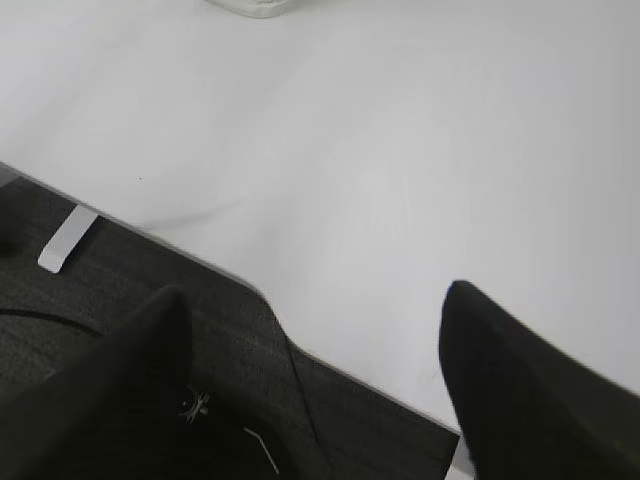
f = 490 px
Prompt: Work out how far the surface at (88, 317) is from the camera's viewpoint.
Response: 1.102 meters

Prompt: What distance separates the surface at (555, 448) from the camera?
Response: 0.069 meters

Prompt: Depth of the surface at (549, 116) from the viewer?
Response: 0.382 meters

